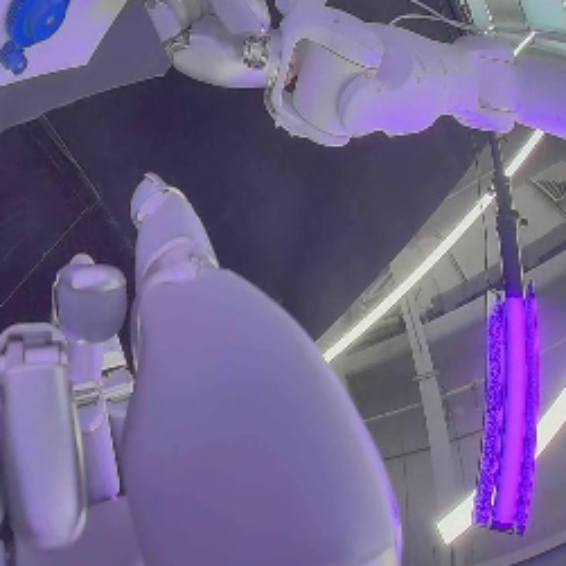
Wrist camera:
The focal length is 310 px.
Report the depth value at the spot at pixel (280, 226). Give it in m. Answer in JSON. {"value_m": 1.23}
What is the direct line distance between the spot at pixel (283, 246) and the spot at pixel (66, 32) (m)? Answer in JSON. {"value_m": 1.08}
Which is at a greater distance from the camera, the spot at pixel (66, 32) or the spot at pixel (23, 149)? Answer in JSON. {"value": "spot at pixel (23, 149)"}
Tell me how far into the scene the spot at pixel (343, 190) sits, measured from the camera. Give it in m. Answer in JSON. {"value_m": 1.29}
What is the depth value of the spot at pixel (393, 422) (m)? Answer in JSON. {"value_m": 2.83}
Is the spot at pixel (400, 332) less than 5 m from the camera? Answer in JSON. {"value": true}
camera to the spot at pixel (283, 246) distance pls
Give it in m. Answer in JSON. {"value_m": 1.27}
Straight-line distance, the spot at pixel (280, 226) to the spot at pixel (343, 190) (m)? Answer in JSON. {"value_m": 0.30}
